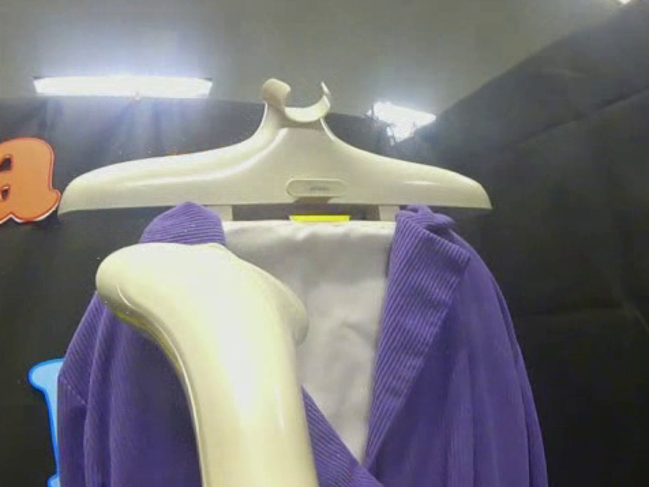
Operator: How far is the purple jacket at (456, 408) from where the picture was taken?
1: 20.6 inches
2: 11.7 inches
3: 3.7 inches
4: 6.6 inches
Robot: 2
Operator: Of the point at (580, 224) and the point at (420, 197), which lies nearer to the camera?
1: the point at (580, 224)
2: the point at (420, 197)
Robot: 2
Operator: Give the depth of the point at (556, 120) relative to the camera.
1: 13.7 inches
2: 65.6 inches
3: 143.6 inches
4: 30.0 inches
Robot: 4
Operator: From the camera's point of view, how much farther is the point at (383, 33) than the point at (229, 128)?
1: 51.5 inches
2: 99.2 inches
Robot: 1
Operator: Tell me how far into the scene the point at (355, 15) sits, measured from the camera.
1: 177.3 inches
2: 87.5 inches
Robot: 2
Operator: how far apart the point at (420, 197) and the purple jacket at (456, 408)
1: 4.0 inches
2: 17.6 inches
3: 36.7 inches
4: 8.4 inches
Robot: 4
Operator: the depth at the point at (277, 26)?
1: 40.5 inches
2: 88.7 inches
Robot: 2
Operator: what's the real distance the point at (355, 15) to the point at (277, 26)
1: 9.3 inches
2: 17.2 inches
Robot: 2
